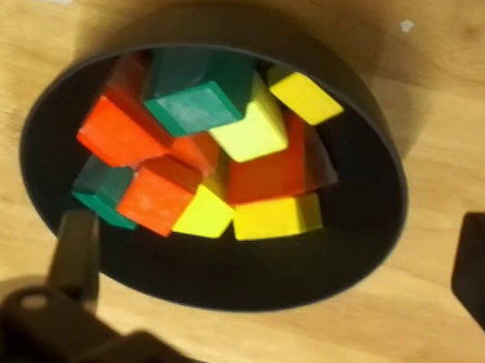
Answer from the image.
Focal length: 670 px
**Question:** If the green block seen at column 195, row 95 is nudged a bit to the right in the camera view, does the horizontal gap between it and the yellow block seen at column 296, row 91 shrink?
**Answer:** yes

**Question:** If this photo were printed on thin paper and held up to a light, would the yellow block seen at column 296, row 91 look to the left or right of the green block seen at column 195, row 95 when seen from the back?
**Answer:** left

